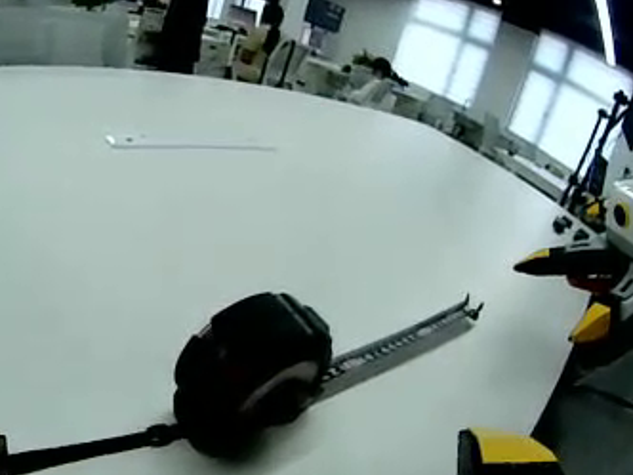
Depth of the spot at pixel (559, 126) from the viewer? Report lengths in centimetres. Estimated at 461.1 cm.
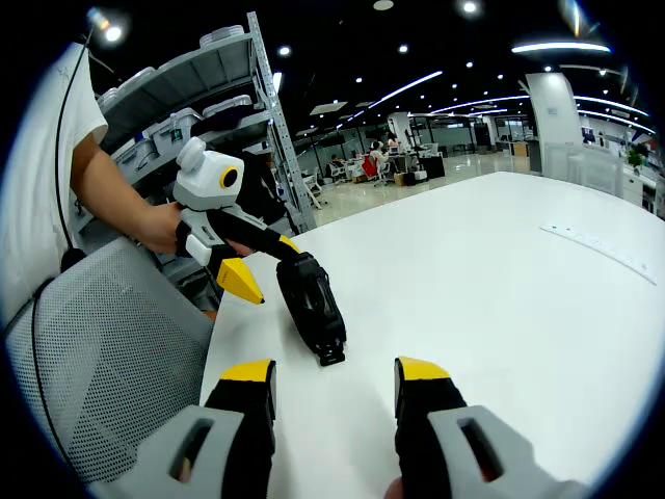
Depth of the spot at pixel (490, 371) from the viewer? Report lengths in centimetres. Estimated at 12.5 cm.
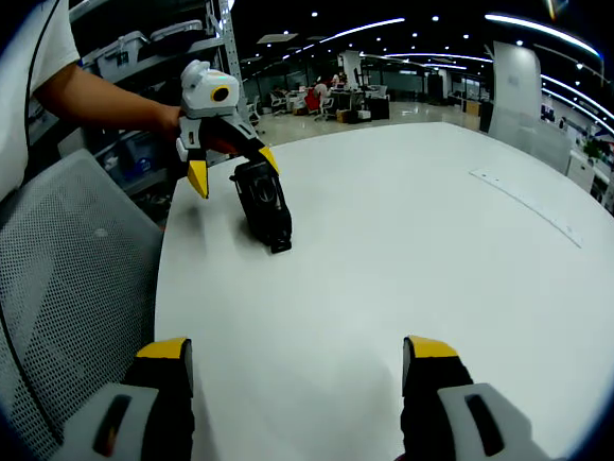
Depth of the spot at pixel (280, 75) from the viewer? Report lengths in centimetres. Estimated at 499.0 cm.
